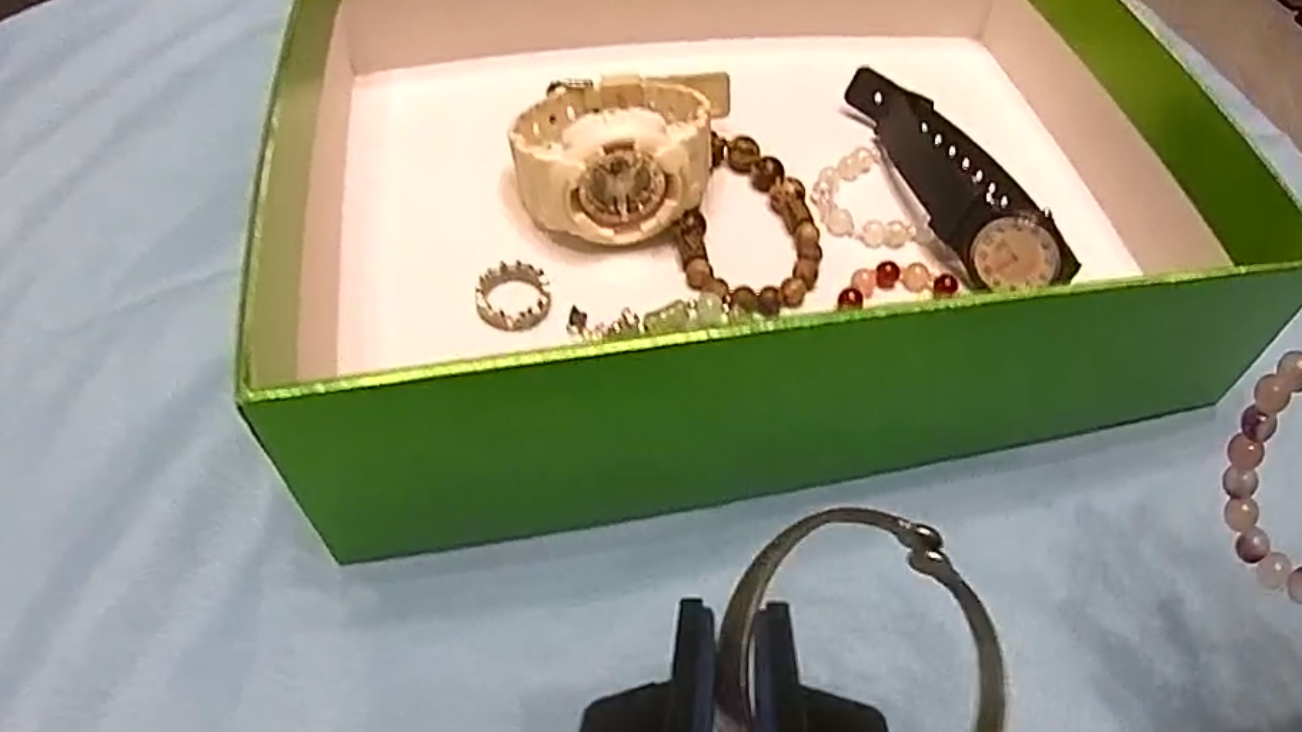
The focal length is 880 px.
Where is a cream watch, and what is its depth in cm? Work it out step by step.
Location: (613, 157)
Endpoints: (515, 164), (712, 159)
Size in pixels = √((712 - 515)² + (164 - 159)²) = 197 px
True size ≈ 5.8 cm
Depth = focal length × true size / size in pixels = 880 × 5.8 / 197 = 25.9 cm
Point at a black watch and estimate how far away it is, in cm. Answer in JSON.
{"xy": [978, 209], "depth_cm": 26.0}
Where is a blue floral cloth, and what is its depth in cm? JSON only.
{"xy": [73, 667], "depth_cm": 16.7}
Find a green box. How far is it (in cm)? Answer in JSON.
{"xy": [407, 460], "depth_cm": 16.7}
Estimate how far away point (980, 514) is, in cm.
22.8
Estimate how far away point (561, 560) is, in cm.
20.7
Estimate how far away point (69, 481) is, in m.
0.195
